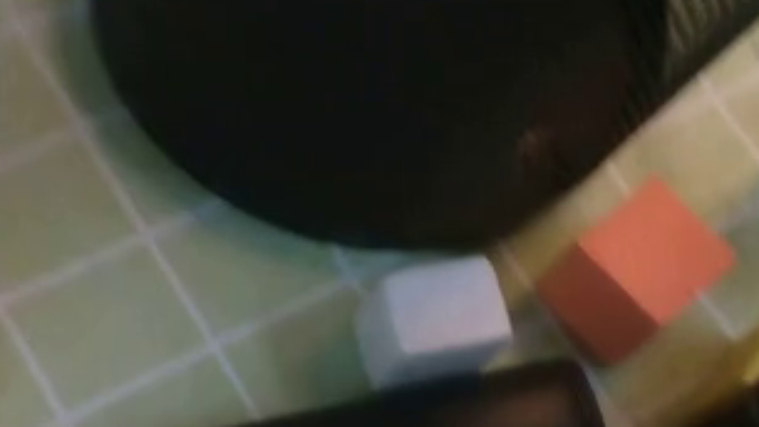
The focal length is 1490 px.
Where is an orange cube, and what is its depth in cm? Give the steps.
Location: (641, 266)
Edges: (568, 332), (696, 215)
Apparent span = sqrt((696 - 568)^2 + (332 - 215)^2) = 173 px
Actual span: about 4.8 cm
Depth = focal length * actual span / apparent span = 1490 * 4.8 / 173 = 41.3 cm
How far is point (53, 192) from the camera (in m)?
0.435
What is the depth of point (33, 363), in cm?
41.4
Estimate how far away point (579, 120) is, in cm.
42.7
